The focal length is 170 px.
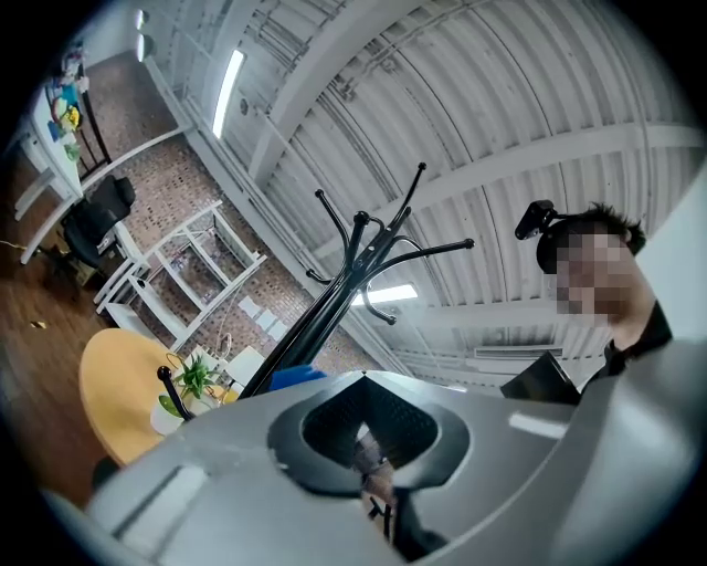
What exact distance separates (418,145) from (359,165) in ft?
2.225

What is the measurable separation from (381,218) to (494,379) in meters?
4.320

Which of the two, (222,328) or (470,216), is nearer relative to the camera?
(470,216)

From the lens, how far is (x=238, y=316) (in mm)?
2209

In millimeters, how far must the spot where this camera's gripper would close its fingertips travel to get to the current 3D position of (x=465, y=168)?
1577

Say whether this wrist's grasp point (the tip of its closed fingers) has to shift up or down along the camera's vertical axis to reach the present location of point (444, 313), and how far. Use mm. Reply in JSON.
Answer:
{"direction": "down", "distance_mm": 307}

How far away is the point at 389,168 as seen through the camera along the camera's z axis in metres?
1.505

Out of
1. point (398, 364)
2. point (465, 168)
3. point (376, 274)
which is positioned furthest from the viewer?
point (398, 364)

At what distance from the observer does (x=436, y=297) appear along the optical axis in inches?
96.39

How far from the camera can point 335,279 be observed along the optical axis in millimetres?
305

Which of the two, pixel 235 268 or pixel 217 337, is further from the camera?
pixel 235 268

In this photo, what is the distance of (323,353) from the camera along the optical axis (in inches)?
124.69

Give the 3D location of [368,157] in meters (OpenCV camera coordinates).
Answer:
(0.074, -1.423, 1.507)

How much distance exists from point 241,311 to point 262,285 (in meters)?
0.533

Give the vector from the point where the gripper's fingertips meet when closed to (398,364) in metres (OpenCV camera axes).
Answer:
(0.935, 1.854, 3.915)

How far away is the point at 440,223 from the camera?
166.8 centimetres

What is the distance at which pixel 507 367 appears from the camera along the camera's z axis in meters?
2.160

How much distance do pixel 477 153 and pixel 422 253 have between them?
157.5 centimetres

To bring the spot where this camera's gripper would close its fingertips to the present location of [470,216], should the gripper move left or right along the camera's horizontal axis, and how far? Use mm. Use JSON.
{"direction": "right", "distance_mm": 1098}

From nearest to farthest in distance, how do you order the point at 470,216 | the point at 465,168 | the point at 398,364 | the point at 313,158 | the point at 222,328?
the point at 465,168 → the point at 470,216 → the point at 313,158 → the point at 222,328 → the point at 398,364

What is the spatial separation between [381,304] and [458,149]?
2.620 m

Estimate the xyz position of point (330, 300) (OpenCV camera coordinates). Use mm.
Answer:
(-51, 17, 273)

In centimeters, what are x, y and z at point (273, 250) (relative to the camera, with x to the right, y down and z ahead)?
(-154.5, -69.8, 268.3)

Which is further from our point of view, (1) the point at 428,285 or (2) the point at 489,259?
(1) the point at 428,285

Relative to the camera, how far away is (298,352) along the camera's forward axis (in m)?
0.221

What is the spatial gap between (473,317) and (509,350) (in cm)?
103.5

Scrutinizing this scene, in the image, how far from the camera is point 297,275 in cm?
295.9
